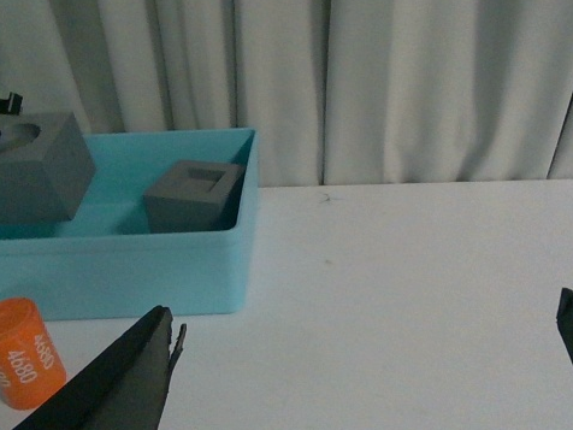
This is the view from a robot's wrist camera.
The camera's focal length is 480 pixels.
Describe the move, relative to the hand, that would put the fingertips at the cylinder. Answer: 8.8 inches left, 8.1 inches down, 6.9 inches forward
